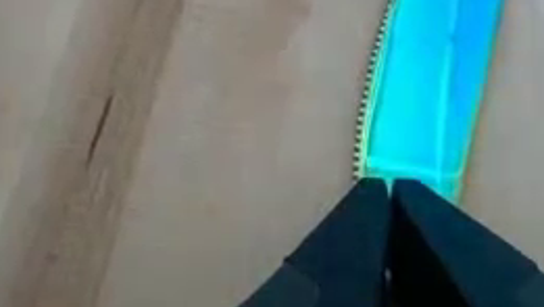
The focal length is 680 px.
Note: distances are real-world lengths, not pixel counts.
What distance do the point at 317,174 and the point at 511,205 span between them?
30 mm

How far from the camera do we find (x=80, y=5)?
11.6 centimetres

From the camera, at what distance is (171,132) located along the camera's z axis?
0.359 feet

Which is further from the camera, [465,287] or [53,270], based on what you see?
[53,270]

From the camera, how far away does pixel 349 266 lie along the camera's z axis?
0.07 meters

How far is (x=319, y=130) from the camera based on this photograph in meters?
0.11

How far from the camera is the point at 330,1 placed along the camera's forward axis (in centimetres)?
11.3

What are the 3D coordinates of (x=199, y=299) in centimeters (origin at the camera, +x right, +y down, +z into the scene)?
(-1.1, 2.2, 10.4)

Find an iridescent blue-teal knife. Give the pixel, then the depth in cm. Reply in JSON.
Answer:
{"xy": [442, 49], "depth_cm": 10.8}

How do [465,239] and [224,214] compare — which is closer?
[465,239]

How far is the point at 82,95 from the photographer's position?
0.11m

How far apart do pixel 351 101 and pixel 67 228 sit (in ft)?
0.16

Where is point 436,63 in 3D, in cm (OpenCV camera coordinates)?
(2.7, -1.5, 10.7)

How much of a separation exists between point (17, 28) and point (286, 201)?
55 millimetres

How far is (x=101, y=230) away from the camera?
10.9 cm

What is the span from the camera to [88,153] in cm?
11.2
